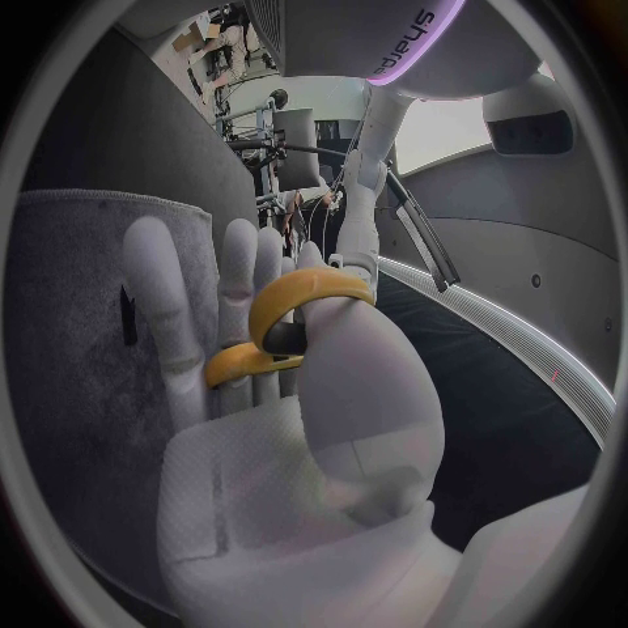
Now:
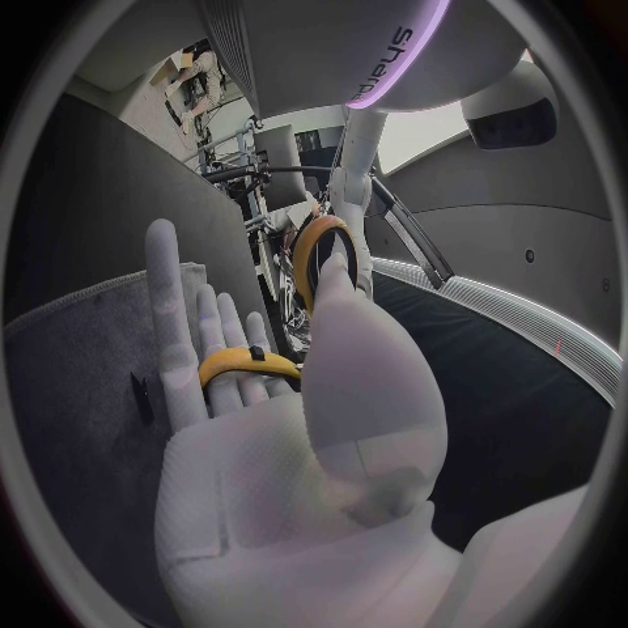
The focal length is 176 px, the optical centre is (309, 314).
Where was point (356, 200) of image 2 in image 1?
[369, 184]
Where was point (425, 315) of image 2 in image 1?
[426, 321]
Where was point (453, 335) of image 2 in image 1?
[451, 345]
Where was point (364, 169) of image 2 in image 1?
[380, 155]
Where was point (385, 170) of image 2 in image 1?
[400, 171]
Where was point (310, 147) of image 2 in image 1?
[329, 136]
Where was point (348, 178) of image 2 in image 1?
[363, 161]
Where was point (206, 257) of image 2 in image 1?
[213, 210]
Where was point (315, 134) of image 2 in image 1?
[335, 124]
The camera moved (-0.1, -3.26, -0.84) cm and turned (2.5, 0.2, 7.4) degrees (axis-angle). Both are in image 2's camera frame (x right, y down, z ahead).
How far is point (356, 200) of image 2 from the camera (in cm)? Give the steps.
Same point in image 1: (369, 184)
Lens distortion: too large to triangulate
Depth ~ 46.2 cm
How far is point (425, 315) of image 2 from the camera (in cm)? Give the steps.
Same point in image 1: (426, 321)
Lens distortion: too large to triangulate
Depth ~ 142.8 cm
